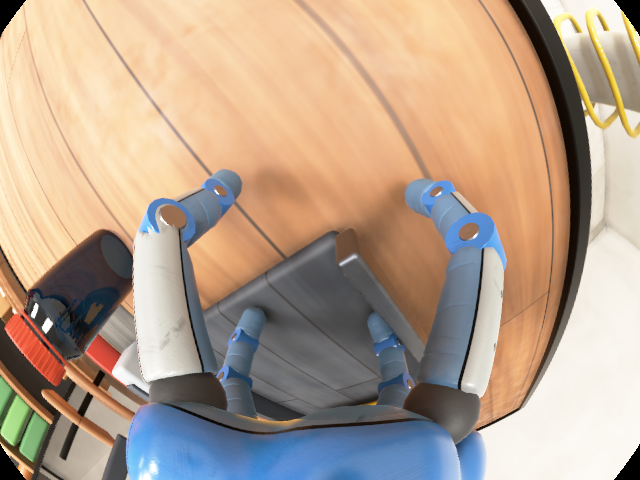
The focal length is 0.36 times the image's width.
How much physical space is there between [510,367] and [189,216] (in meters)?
0.514

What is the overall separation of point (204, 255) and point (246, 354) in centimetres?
8.2

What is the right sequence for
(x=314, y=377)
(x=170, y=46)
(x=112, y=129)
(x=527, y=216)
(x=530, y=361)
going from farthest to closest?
1. (x=530, y=361)
2. (x=314, y=377)
3. (x=527, y=216)
4. (x=112, y=129)
5. (x=170, y=46)

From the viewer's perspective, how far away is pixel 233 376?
10.8 centimetres

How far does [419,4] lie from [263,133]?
12.7 centimetres

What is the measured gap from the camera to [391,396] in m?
0.096

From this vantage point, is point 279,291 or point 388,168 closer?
point 388,168

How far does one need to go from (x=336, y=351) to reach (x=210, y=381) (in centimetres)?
17.3

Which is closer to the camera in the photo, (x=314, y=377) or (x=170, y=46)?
(x=170, y=46)

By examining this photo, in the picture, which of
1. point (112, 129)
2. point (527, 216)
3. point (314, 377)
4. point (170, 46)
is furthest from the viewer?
point (314, 377)

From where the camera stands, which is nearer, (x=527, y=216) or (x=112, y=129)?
(x=112, y=129)

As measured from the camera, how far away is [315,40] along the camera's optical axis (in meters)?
0.091

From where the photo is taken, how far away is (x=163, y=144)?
120 millimetres

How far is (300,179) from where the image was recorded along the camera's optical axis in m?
0.133

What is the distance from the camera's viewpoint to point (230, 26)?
0.084m

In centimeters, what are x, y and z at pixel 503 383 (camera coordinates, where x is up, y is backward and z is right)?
(-31.6, -31.7, 40.4)

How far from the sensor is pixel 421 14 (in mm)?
77

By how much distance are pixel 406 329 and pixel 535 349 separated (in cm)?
39.3

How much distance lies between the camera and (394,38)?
88 millimetres

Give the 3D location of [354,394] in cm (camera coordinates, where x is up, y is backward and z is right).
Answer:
(-19.8, -24.5, 4.4)

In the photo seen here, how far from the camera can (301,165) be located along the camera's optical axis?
0.128 meters

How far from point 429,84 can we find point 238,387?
0.652 ft

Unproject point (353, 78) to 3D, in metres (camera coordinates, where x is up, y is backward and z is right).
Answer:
(0.088, -0.102, 0.018)
